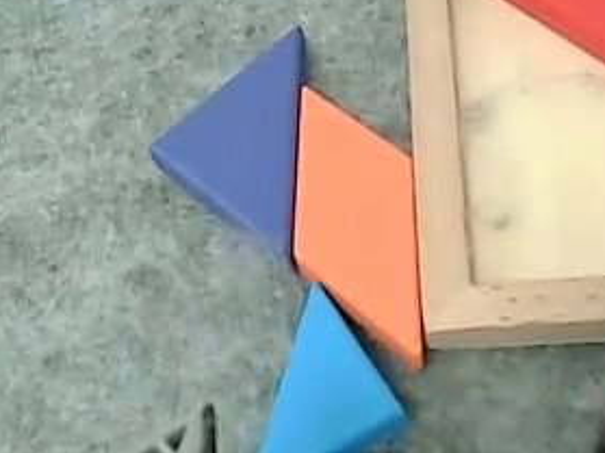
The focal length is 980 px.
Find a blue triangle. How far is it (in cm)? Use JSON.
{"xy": [322, 417], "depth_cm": 17.9}
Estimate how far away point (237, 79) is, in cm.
22.5
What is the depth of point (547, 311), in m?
0.186
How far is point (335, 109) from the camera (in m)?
0.219
